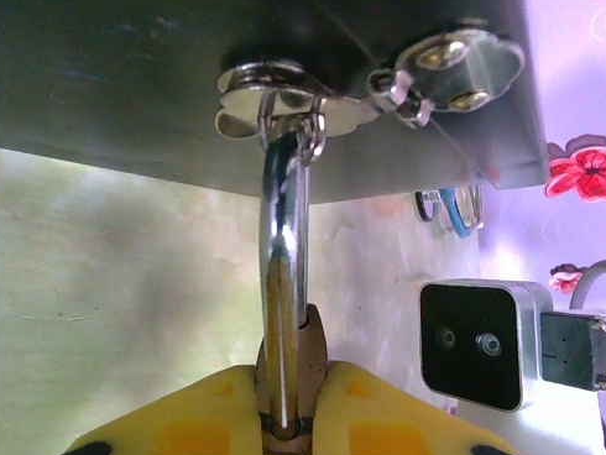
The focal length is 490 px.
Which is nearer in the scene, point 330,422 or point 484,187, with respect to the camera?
point 330,422

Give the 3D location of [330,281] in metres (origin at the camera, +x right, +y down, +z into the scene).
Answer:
(0.012, 0.023, 0.209)

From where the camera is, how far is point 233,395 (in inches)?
3.12

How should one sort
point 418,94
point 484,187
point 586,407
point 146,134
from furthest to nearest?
point 484,187, point 586,407, point 146,134, point 418,94

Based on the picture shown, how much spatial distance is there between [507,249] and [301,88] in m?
0.664

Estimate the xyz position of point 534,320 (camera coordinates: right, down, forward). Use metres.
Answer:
(0.077, 0.031, 0.165)

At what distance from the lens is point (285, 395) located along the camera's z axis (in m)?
0.068

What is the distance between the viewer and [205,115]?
0.238 ft

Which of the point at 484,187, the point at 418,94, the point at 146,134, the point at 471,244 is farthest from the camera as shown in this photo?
the point at 484,187

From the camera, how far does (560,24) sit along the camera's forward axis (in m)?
0.665

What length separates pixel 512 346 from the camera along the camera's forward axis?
163 millimetres

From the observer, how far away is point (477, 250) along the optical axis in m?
0.596

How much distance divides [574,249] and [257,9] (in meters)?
0.678

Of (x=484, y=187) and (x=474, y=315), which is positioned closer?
(x=474, y=315)

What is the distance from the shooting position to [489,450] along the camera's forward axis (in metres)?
0.065

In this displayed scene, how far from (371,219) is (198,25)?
22.0 cm

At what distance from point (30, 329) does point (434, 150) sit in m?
0.087

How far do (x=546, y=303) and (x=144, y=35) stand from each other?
162mm

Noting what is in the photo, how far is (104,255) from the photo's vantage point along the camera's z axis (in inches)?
4.10

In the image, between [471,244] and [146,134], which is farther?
[471,244]

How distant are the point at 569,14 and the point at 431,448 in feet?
2.489

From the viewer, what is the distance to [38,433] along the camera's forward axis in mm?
88

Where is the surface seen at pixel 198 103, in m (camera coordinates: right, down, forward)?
(-0.015, -0.017, 0.067)
